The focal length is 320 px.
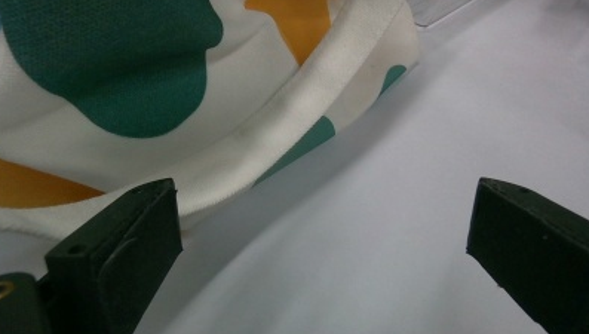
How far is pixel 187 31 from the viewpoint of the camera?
0.366ft

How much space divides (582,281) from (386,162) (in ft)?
0.48

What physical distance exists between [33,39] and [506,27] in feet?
1.24

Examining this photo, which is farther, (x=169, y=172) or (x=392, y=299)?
(x=392, y=299)

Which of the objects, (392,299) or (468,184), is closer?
(392,299)

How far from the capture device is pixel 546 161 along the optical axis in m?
0.22

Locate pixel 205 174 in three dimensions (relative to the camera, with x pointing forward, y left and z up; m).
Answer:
(0.137, 0.038, -0.003)

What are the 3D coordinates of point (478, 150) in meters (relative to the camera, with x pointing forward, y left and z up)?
(0.220, -0.126, 0.011)

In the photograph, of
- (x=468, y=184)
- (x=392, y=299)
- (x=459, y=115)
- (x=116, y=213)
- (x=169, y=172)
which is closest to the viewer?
(x=116, y=213)

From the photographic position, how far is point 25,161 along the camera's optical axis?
0.336 ft

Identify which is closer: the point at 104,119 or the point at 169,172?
the point at 104,119

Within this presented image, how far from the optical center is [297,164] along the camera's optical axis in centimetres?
19.6

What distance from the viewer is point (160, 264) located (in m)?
0.08

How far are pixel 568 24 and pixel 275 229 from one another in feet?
1.26

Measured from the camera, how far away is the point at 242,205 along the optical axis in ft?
0.58

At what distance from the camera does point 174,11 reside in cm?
10.4

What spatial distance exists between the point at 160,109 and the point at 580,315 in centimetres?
13.0

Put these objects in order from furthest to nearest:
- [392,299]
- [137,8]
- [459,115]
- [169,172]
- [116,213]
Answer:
[459,115], [392,299], [169,172], [137,8], [116,213]

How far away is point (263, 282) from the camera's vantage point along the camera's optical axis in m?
0.15

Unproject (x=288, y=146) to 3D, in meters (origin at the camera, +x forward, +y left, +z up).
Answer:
(0.147, 0.003, 0.009)

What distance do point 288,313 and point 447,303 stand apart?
79 mm

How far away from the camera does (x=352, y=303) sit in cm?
15.4

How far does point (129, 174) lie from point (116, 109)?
2.7 centimetres
